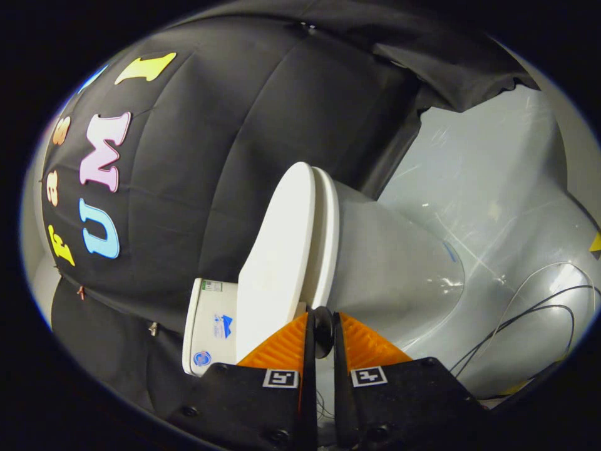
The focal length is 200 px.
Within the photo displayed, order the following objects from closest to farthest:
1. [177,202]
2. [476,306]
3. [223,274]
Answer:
[476,306] < [177,202] < [223,274]

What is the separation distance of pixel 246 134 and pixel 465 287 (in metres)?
0.793

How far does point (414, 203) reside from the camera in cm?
57.3

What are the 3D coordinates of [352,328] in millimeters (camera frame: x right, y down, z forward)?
(31, 75, 112)

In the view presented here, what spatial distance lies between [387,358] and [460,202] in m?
0.538

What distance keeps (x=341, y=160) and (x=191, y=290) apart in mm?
968

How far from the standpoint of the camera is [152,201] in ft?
2.092

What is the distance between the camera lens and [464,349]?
0.267 metres

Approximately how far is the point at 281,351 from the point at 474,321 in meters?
0.471

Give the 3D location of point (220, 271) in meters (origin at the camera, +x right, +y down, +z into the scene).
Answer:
(-0.368, 0.232, 0.859)

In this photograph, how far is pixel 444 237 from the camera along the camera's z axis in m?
0.446

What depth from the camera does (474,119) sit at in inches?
15.25

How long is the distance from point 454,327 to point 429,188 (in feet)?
1.522

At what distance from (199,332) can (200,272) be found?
484 millimetres

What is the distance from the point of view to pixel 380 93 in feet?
1.861

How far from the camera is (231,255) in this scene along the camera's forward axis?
827 millimetres

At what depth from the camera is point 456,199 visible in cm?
43.6

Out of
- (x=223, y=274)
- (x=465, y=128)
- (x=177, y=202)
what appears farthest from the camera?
(x=223, y=274)

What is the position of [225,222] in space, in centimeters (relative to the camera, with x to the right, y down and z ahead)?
(-28.5, -1.7, 74.4)

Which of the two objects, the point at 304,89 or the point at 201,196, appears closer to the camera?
the point at 304,89

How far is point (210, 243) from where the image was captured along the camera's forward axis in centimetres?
77.9

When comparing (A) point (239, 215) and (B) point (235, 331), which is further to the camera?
(A) point (239, 215)

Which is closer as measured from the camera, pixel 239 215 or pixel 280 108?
pixel 280 108
